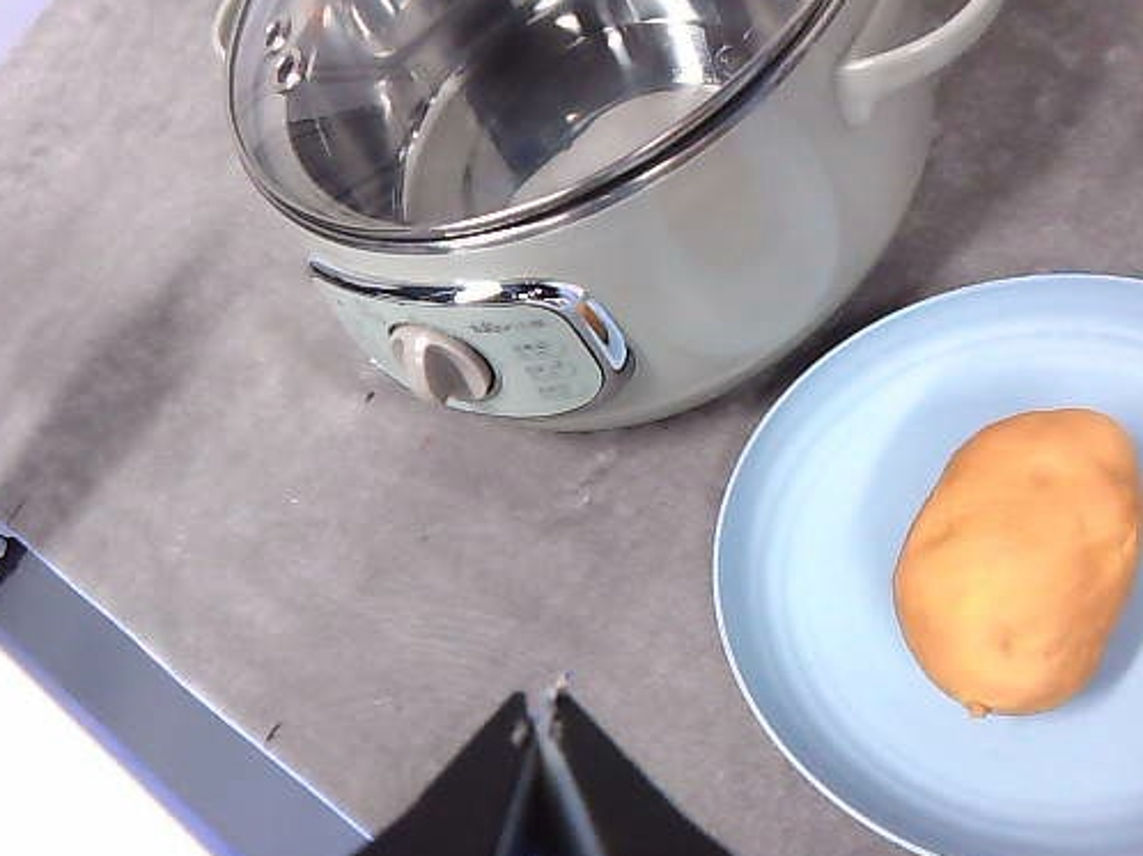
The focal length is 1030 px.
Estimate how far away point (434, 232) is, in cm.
32.0
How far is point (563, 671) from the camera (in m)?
0.394
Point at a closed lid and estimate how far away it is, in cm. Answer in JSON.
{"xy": [524, 86], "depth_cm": 46.1}
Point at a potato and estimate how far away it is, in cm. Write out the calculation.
Pixel: (1020, 558)
Endpoints: (957, 700), (1088, 409)
Span in pixels = √((1088 - 957)² + (700 - 409)²) = 319 px
Physical span ≈ 9.3 cm
Depth = focal length · physical span / span in pixels = 1030 · 9.3 / 319 = 30.0 cm
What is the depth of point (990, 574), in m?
0.290
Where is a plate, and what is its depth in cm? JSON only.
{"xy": [818, 618], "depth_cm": 35.8}
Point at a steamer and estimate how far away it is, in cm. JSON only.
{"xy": [708, 226], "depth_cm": 31.6}
